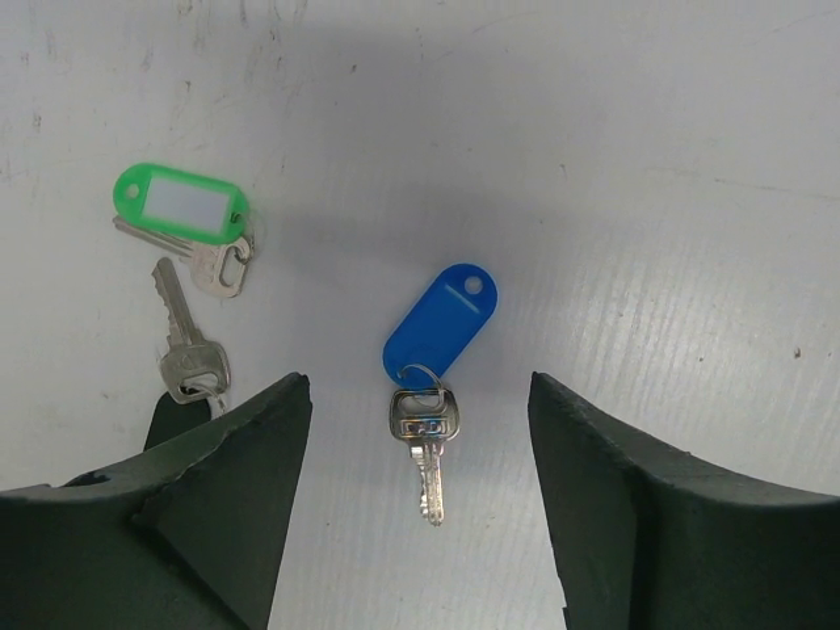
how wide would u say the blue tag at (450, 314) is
About 2.2 centimetres.

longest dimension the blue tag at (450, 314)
About 4.8 centimetres.

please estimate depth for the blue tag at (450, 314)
About 17.3 centimetres.

